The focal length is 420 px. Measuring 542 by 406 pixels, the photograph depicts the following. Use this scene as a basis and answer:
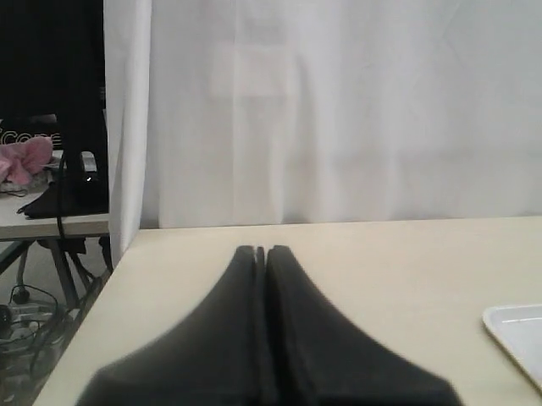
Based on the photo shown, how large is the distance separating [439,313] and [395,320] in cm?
5.6

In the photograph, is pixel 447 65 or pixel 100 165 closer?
pixel 447 65

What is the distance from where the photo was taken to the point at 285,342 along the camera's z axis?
69 millimetres

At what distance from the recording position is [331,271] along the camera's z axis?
0.59 metres

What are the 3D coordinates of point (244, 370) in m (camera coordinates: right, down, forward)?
(-0.003, 0.025, 0.057)

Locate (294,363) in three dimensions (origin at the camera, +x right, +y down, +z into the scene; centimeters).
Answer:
(0.4, 2.6, 6.1)

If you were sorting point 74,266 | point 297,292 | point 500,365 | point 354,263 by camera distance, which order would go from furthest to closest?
1. point 74,266
2. point 354,263
3. point 500,365
4. point 297,292

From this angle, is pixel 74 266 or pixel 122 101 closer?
pixel 122 101

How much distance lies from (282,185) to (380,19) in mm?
301

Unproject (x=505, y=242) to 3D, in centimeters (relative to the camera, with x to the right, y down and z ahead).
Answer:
(36.4, 9.0, 65.1)

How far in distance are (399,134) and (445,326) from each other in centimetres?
33.0

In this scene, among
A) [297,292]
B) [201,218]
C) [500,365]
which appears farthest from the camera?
[201,218]

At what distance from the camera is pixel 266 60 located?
0.63 m

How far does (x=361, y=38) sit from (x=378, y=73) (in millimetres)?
60

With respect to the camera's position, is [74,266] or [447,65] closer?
[447,65]

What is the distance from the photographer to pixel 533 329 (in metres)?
0.46

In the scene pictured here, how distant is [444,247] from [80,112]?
66.8cm

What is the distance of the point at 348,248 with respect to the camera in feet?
2.14

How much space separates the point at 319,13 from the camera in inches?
24.47

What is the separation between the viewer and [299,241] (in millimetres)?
678

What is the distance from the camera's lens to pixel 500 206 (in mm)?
739

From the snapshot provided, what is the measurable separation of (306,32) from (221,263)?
36.7cm

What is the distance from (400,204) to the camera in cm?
74.0
